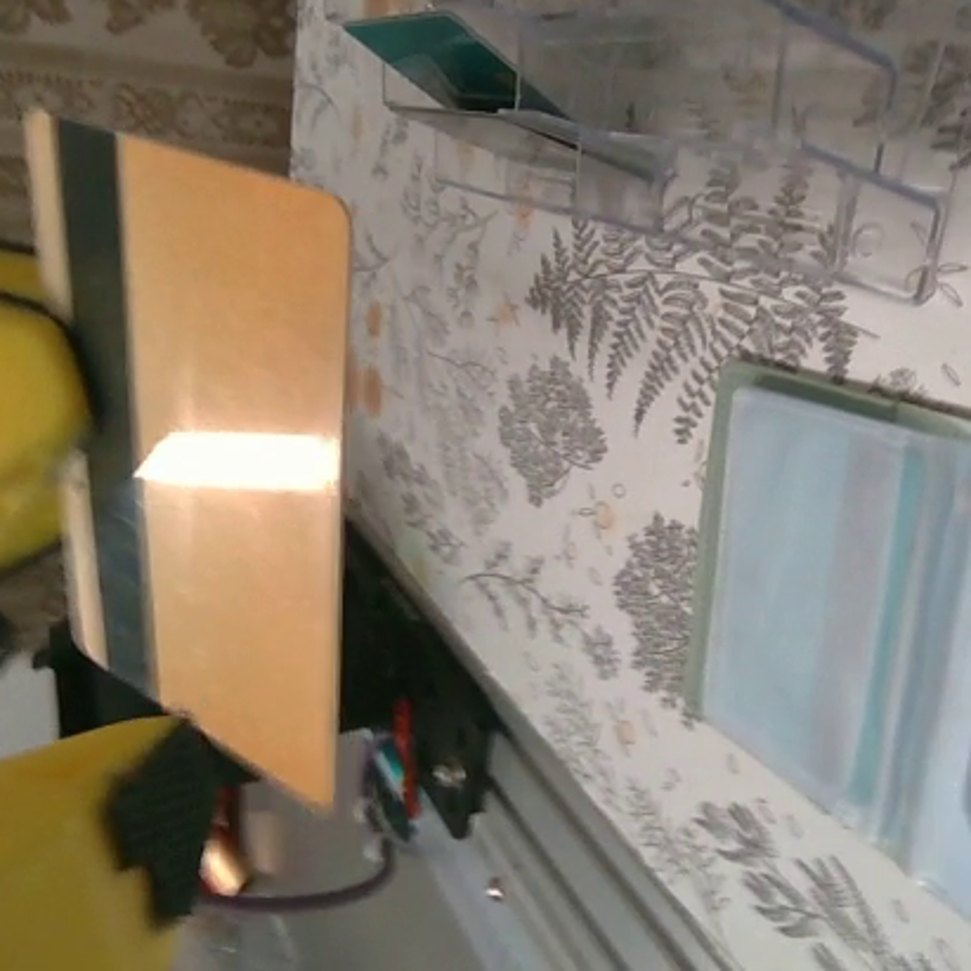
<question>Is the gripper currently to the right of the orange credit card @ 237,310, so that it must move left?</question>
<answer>yes</answer>
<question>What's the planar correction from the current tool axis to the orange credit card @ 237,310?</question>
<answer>left by 3.9 cm, then up by 3.8 cm</answer>
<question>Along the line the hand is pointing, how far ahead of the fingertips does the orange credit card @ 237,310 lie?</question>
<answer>approximately 2.6 cm</answer>
